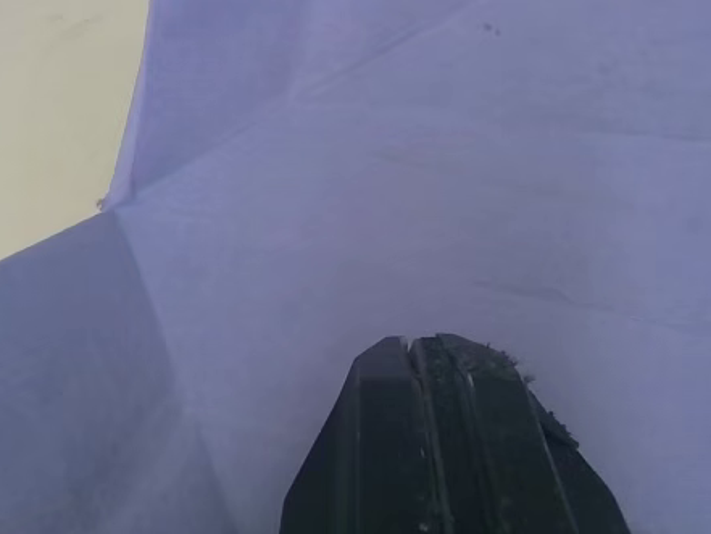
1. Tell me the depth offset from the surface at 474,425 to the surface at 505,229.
Around 5.1 centimeters deeper.
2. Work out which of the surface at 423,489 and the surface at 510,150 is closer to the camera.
It's the surface at 423,489.
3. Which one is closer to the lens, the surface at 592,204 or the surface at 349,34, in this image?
That would be the surface at 592,204.
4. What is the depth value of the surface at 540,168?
That's 11.8 centimeters.
